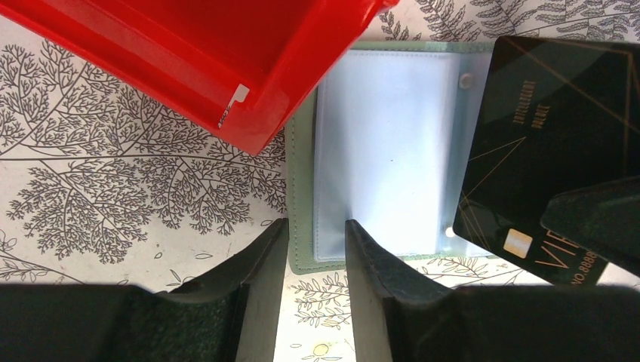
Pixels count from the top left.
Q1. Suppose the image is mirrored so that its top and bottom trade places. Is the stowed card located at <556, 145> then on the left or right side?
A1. Right.

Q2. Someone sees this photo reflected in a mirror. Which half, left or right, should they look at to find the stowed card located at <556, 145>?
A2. Left.

